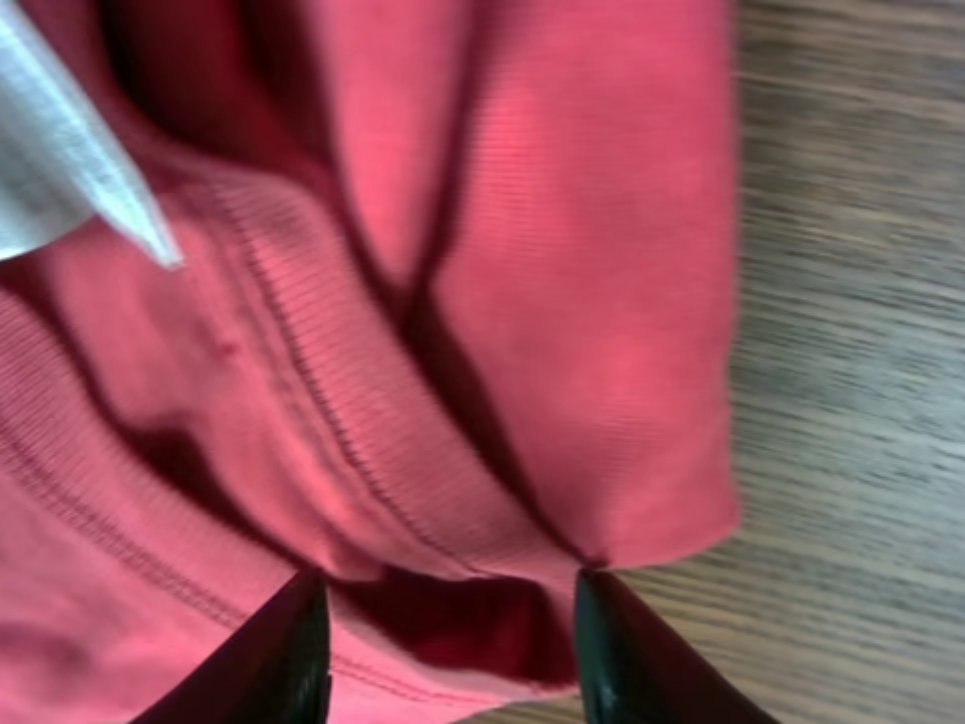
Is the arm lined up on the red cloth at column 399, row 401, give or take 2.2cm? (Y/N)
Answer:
N.
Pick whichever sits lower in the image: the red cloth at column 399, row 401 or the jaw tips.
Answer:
The jaw tips.
